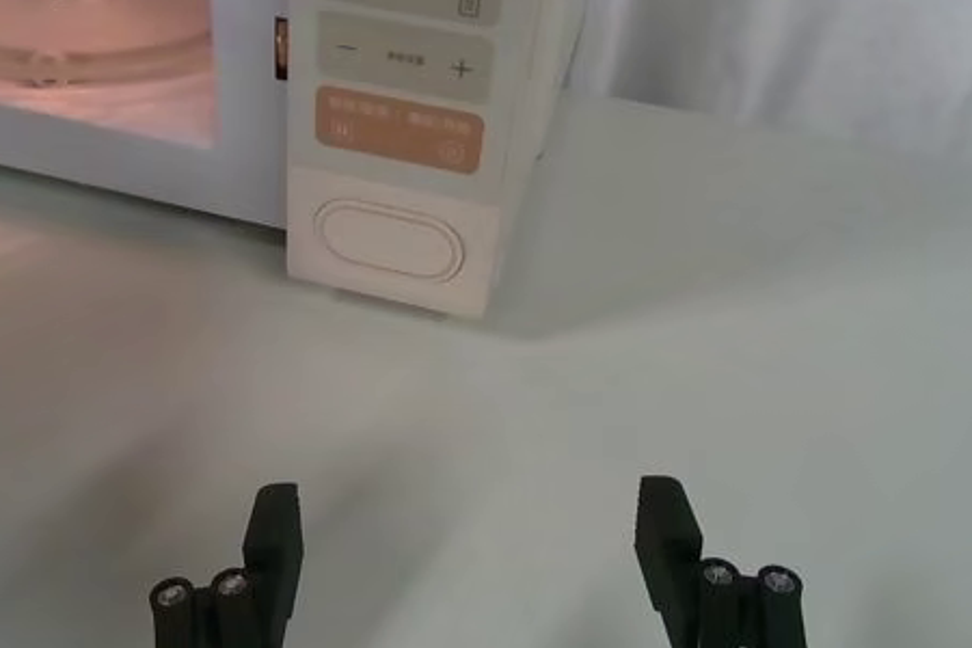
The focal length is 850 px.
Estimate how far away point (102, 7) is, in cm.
46.3
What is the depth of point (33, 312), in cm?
33.0
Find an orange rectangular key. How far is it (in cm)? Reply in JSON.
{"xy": [398, 128], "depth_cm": 29.4}
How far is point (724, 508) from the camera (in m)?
0.287
